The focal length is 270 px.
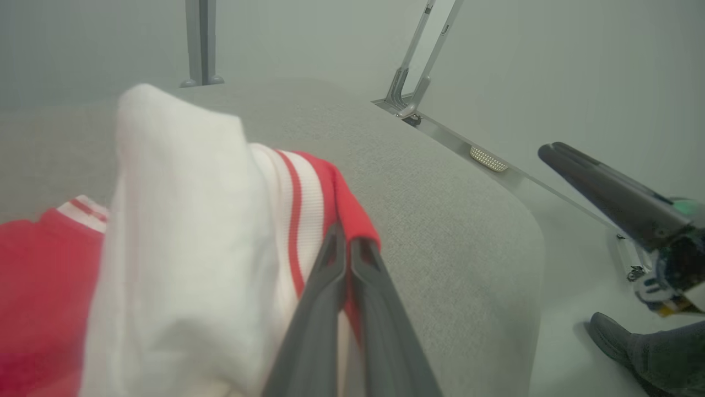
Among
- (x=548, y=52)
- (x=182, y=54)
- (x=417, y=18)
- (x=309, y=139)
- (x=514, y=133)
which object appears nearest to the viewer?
(x=309, y=139)

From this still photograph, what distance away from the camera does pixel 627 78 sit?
2.163ft

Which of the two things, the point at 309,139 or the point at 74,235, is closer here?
the point at 74,235

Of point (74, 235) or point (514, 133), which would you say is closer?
point (74, 235)

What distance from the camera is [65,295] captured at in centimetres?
12.8

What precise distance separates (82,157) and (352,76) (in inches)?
41.32

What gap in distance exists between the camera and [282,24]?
71.7 centimetres

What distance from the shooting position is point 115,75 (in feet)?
1.664

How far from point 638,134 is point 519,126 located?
30.0 centimetres

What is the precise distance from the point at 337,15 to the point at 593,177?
3.087ft

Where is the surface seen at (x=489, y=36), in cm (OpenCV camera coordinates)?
(44.0, -56.3, 84.5)

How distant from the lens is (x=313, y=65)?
903 mm

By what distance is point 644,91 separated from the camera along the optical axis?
2.110ft

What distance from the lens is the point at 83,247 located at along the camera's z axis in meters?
0.145

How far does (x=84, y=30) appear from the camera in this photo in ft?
1.404

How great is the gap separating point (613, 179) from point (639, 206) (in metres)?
0.017

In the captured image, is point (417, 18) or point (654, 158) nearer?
point (654, 158)

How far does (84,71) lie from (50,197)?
0.488 m

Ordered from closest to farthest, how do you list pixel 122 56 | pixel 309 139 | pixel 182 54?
pixel 309 139
pixel 122 56
pixel 182 54

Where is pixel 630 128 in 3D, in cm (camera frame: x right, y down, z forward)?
(74.9, -22.6, 68.9)

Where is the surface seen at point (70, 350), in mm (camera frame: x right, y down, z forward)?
(-127, 63, 115)

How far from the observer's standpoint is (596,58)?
0.695 metres

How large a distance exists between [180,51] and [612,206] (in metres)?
0.755
